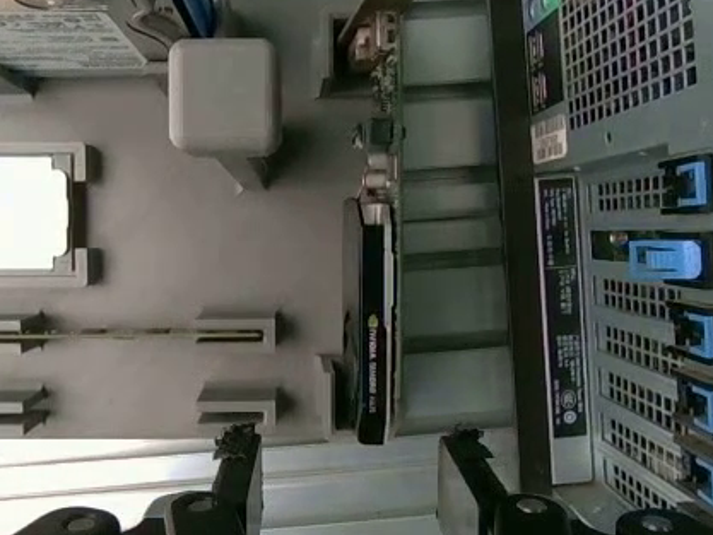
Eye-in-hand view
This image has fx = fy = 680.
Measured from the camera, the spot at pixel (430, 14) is 31.8cm away.
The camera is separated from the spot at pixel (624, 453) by 28.9cm.
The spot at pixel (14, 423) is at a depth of 28.4cm.
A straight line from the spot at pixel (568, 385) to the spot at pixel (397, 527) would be 10.7cm long.
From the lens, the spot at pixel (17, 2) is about 19.6cm away.
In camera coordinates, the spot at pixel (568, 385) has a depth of 31.6cm.
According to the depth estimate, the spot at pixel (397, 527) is 33.0cm from the camera.
